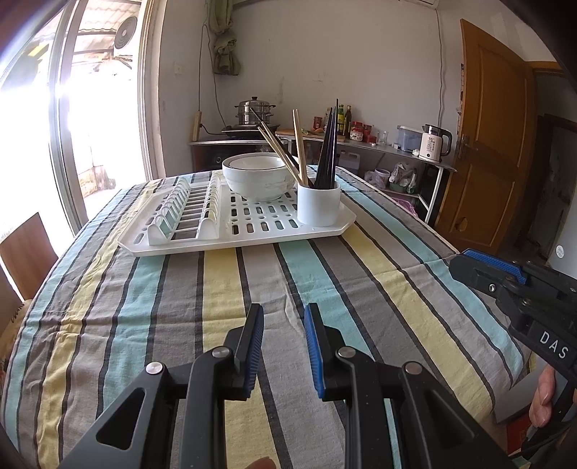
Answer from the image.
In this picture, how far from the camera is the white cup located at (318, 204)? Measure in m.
0.317 meters
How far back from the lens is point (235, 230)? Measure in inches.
13.2 inches
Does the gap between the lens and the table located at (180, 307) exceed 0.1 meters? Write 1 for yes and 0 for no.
1
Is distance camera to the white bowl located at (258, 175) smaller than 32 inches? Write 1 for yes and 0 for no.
1
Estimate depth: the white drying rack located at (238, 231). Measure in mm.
327 millimeters
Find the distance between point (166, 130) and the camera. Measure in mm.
1126 millimeters
